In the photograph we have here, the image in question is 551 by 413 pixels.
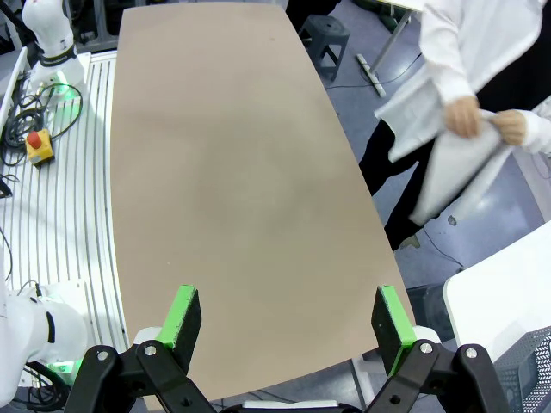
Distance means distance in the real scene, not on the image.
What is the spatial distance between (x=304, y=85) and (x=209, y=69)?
0.909ft

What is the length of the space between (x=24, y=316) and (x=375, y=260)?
711mm

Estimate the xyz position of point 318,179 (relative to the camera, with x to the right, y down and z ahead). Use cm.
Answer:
(10.1, -8.1, 73.3)

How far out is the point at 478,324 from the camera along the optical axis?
691mm

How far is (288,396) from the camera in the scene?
4.322ft

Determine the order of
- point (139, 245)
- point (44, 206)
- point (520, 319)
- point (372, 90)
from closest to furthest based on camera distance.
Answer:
point (139, 245) < point (44, 206) < point (520, 319) < point (372, 90)

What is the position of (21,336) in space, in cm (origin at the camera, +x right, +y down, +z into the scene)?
(-37.8, 18.4, 32.2)

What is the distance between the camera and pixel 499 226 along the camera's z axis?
6.901 feet

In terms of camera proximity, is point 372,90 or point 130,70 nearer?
point 130,70

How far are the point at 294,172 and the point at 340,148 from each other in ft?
0.526

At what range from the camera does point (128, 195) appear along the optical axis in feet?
1.988

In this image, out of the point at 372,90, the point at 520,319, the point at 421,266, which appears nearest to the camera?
the point at 520,319

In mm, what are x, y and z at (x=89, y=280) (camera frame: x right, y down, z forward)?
(-444, 161, 637)

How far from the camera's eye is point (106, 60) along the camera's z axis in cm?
90.3

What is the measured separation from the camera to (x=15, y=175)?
26.57 inches

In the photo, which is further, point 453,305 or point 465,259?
point 465,259

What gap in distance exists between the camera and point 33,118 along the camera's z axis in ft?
2.384

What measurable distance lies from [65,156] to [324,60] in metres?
2.080

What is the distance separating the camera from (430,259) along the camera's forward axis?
5.914 feet

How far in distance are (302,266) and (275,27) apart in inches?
32.29

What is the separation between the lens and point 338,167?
76.3 cm

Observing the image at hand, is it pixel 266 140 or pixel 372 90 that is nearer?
pixel 266 140

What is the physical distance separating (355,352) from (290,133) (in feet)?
1.759
